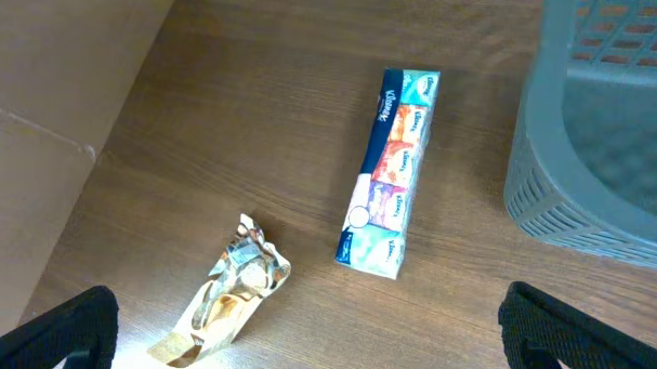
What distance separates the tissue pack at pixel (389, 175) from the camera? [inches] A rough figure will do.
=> 17 inches
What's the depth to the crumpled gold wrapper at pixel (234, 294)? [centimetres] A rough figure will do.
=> 45 centimetres
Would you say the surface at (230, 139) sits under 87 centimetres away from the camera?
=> yes
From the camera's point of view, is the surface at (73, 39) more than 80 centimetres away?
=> no
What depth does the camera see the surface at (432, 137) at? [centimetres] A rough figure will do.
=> 49 centimetres
